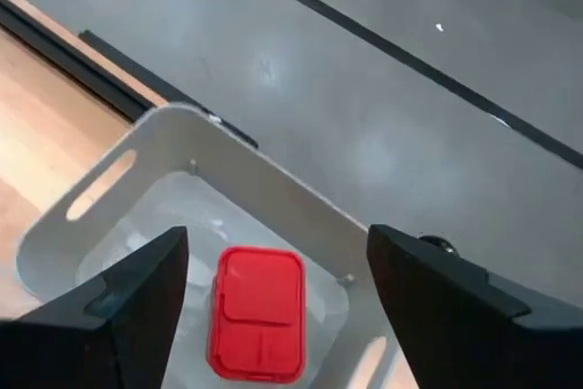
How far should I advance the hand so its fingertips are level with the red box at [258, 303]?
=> 5.9 centimetres
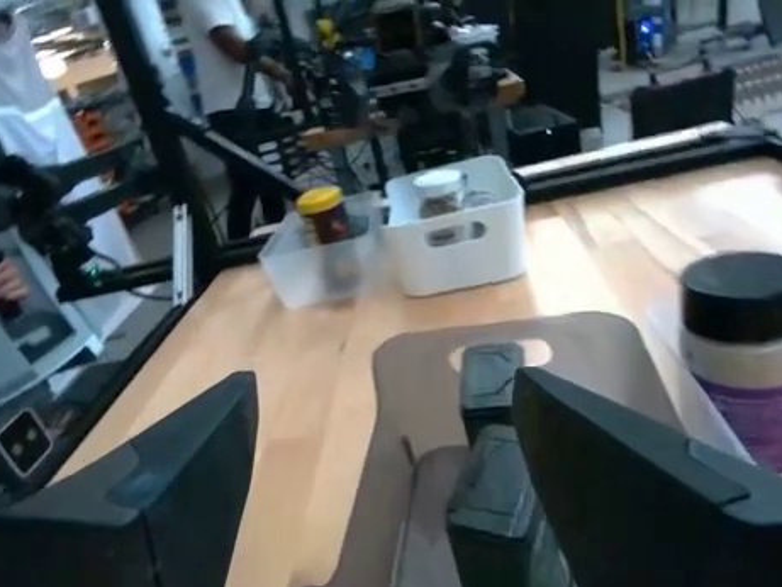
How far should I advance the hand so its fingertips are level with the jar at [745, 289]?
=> 11.2 centimetres
